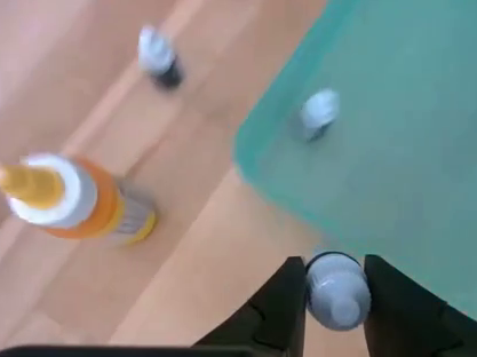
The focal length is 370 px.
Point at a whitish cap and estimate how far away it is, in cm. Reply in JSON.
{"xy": [336, 291], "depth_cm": 8.6}
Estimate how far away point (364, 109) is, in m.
0.25
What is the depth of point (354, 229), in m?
0.24
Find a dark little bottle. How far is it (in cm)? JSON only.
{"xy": [158, 60], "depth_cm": 21.2}
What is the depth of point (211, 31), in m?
0.25
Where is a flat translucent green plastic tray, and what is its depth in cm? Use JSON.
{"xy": [468, 160], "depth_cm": 25.4}
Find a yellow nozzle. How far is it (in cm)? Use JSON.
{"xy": [38, 185], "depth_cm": 12.6}
